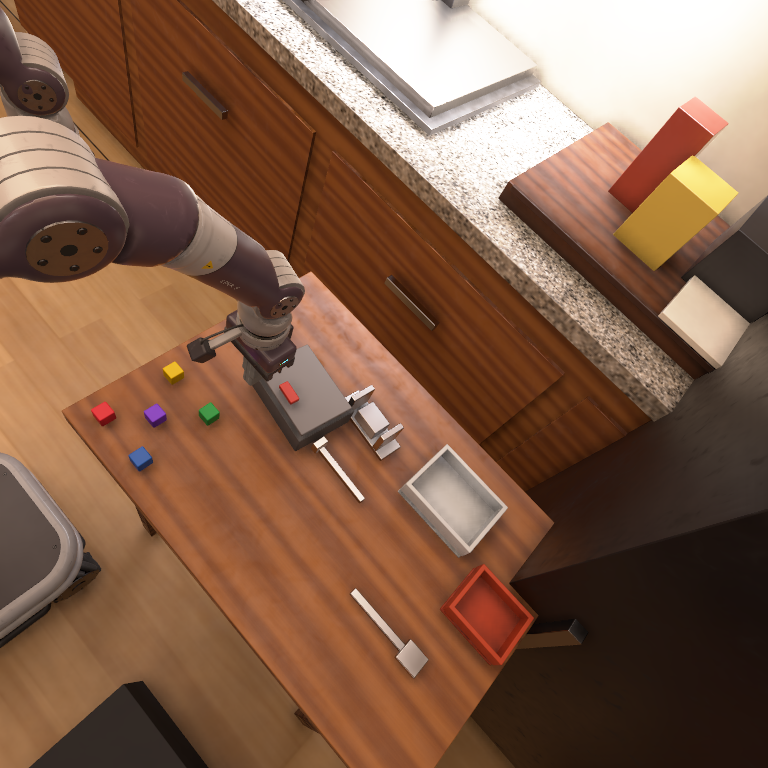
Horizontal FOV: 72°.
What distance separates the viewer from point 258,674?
142.0 centimetres

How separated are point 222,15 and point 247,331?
3.615 ft

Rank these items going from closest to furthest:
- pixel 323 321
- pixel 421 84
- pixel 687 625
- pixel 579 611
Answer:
pixel 687 625, pixel 579 611, pixel 323 321, pixel 421 84

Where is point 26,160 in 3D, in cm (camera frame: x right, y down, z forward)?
(-22.5, -14.1, 33.0)

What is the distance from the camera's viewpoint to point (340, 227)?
1.44 m

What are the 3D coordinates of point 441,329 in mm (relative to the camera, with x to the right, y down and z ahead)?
(151, -143, 1376)

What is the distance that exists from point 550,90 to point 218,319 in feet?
4.21

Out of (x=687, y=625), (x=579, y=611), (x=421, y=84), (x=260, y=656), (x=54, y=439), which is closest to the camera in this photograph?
(x=687, y=625)

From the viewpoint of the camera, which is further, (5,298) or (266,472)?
(5,298)

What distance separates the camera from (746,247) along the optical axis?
103.6 cm

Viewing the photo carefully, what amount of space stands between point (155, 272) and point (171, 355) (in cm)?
110.1

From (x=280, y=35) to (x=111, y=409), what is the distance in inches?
37.38

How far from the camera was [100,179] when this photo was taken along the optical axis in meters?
0.36

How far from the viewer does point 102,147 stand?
209.5cm

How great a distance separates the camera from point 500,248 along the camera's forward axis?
3.607 feet

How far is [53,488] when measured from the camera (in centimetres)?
148.3

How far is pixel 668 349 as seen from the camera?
1090 mm

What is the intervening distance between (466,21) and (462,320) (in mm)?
824

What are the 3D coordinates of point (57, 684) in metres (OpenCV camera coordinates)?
(-0.802, 0.738, 1.287)

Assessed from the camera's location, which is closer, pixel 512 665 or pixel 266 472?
pixel 266 472

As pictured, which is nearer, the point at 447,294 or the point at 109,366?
the point at 447,294

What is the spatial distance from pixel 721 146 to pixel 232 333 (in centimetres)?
127.3

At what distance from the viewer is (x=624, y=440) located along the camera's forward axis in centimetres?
112.3
